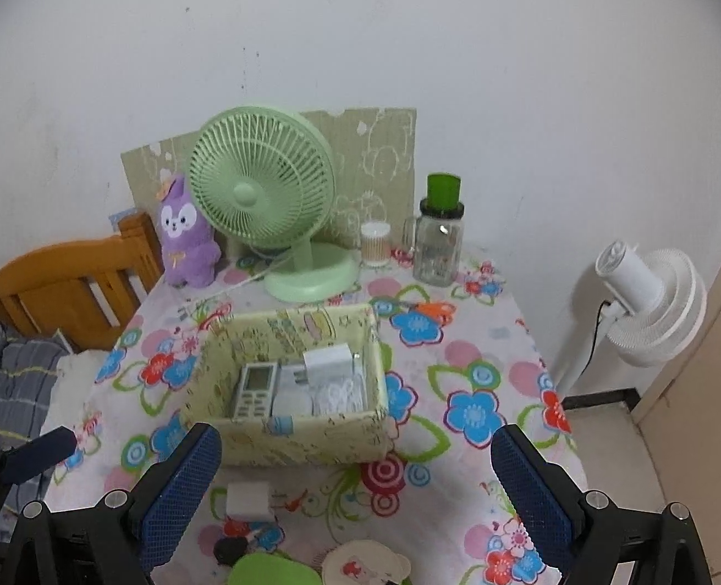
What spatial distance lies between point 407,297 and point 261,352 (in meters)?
0.26

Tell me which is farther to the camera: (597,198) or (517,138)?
(597,198)

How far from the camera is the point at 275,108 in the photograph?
0.35 m

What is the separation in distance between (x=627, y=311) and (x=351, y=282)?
23.65 inches

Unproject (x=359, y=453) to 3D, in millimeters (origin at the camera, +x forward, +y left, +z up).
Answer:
(307, 0, -158)

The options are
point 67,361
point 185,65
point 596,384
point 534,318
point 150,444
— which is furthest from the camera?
point 596,384

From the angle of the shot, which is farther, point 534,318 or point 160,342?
point 534,318

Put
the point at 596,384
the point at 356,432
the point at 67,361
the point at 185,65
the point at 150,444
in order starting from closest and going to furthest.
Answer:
the point at 356,432 < the point at 150,444 < the point at 185,65 < the point at 67,361 < the point at 596,384

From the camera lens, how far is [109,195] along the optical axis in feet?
1.95

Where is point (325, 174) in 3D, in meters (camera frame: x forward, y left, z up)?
(0.401, 0.042, 0.147)

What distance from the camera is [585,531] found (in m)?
0.05

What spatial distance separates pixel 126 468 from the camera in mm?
311

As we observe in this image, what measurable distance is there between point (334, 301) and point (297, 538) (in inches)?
14.62

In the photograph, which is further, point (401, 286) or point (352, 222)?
point (352, 222)

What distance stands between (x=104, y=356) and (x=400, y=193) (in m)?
0.71

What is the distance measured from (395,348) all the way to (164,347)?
1.226 ft

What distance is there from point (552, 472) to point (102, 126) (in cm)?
83.9

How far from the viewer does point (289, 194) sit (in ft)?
1.32

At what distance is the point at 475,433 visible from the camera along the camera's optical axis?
350mm

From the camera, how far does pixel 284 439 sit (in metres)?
0.28

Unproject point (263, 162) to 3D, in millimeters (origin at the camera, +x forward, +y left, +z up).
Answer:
(373, 114, 158)

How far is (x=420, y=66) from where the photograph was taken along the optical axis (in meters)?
0.48

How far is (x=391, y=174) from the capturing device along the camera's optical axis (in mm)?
612
